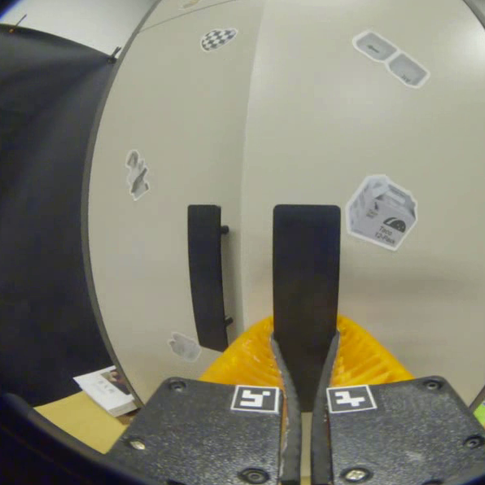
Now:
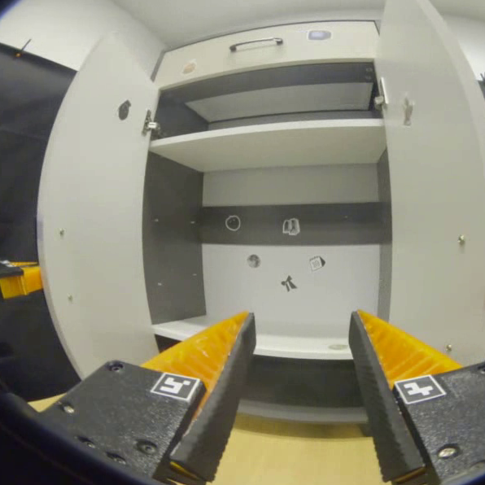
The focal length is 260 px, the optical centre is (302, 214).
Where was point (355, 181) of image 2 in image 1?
hidden
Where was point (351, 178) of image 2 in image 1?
hidden
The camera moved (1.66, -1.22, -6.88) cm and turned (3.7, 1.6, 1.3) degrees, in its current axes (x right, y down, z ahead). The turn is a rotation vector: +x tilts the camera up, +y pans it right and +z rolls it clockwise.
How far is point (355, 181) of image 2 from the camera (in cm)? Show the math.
In image 1: hidden, so can't triangulate
Depth by eye ≈ 30.5 cm
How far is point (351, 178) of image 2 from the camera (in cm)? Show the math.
In image 1: hidden, so can't triangulate
Depth by eye ≈ 30.6 cm
